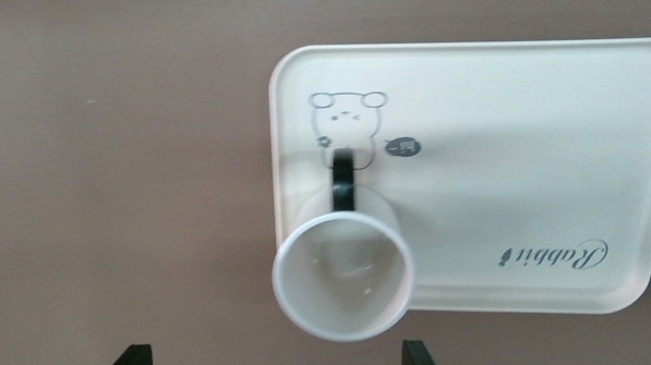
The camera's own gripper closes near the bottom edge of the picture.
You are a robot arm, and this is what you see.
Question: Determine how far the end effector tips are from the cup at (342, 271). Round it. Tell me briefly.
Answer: 21 cm from the fingertips.

